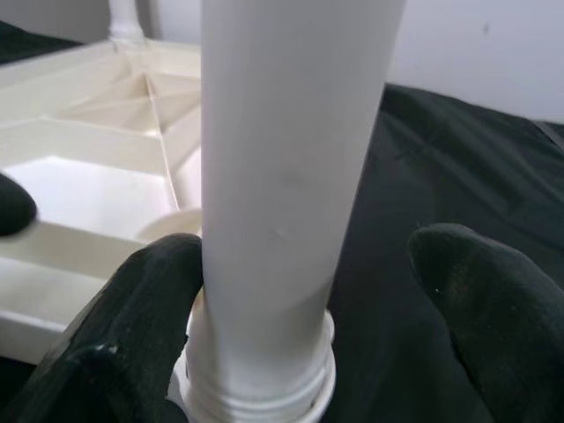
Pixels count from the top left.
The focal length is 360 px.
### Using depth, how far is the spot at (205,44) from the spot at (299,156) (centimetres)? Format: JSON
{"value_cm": 2.5}

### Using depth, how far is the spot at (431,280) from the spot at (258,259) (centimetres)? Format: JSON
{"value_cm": 4.5}

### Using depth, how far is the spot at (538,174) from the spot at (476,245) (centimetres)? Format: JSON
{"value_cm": 34.7}

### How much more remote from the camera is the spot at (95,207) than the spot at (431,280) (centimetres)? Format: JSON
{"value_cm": 13.3}

